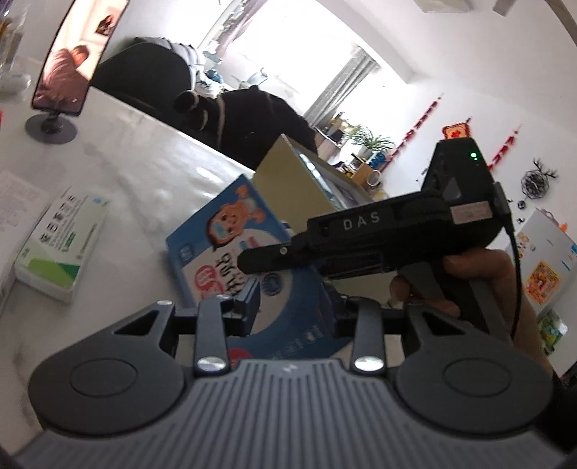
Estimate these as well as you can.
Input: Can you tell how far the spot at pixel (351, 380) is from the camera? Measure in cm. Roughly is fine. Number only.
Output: 5
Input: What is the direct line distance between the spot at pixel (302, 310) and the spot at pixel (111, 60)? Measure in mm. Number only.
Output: 1125
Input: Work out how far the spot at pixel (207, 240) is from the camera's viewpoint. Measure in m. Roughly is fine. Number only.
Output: 0.21
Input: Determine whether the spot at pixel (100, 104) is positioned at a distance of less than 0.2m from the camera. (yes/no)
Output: No
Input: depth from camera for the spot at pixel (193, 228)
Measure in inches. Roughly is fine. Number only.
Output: 9
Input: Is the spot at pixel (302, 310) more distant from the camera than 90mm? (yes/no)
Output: Yes
